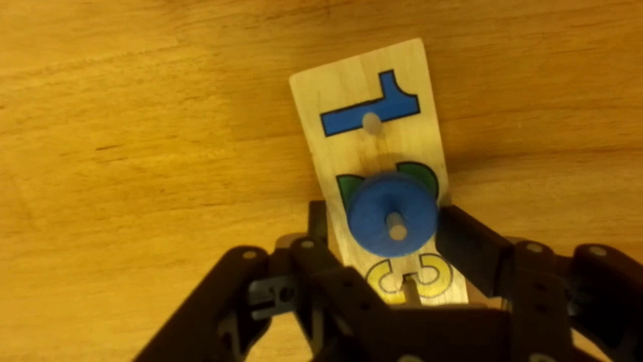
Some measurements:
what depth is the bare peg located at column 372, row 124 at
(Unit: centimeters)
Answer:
approx. 15.6 cm
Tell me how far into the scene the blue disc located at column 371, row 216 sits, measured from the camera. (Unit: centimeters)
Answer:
approx. 15.4 cm
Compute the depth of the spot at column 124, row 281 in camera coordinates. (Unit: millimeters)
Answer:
approx. 197 mm
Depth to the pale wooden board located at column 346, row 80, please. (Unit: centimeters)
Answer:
approx. 15.1 cm
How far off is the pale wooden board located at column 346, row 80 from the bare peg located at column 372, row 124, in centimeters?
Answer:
approx. 2.1 cm
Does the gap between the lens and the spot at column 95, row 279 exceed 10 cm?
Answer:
yep
